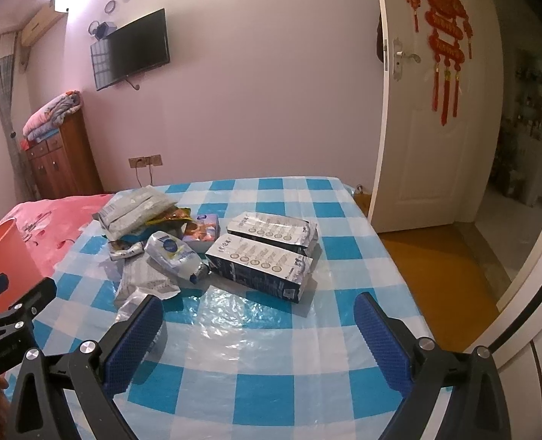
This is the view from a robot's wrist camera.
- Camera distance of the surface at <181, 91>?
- 1319 millimeters
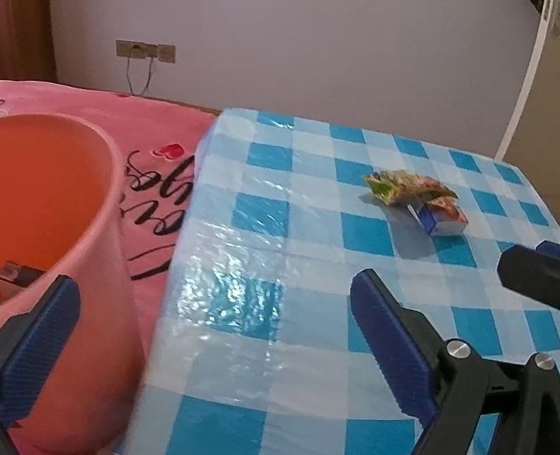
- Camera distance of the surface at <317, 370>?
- 244 millimeters
